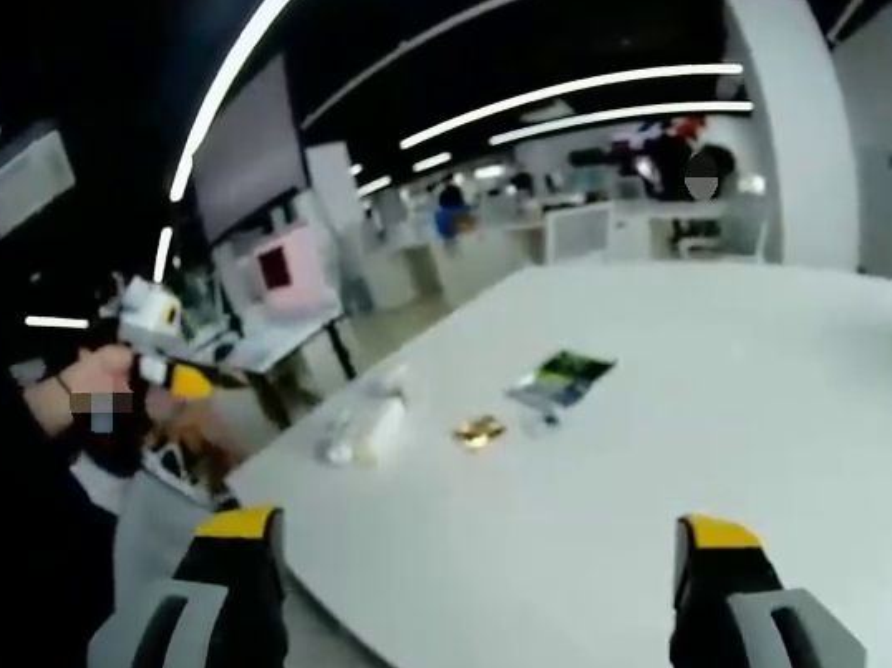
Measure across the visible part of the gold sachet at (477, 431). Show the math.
Physical size ≈ 6.2 cm
Edges: (461, 443), (497, 419)
Apparent size = √((497 − 461)² + (443 − 419)²) = 43 px
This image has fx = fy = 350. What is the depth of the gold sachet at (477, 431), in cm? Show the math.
Distance = focal length × physical size ÷ apparent size = 350 × 6.2 ÷ 43 = 50.5 cm
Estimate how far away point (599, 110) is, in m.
3.550
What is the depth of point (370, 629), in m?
0.240
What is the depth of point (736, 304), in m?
0.611
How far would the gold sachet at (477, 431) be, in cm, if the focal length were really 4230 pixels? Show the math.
Distance = focal length × physical size ÷ apparent size = 4230 × 6.2 ÷ 43 = 609.9 cm
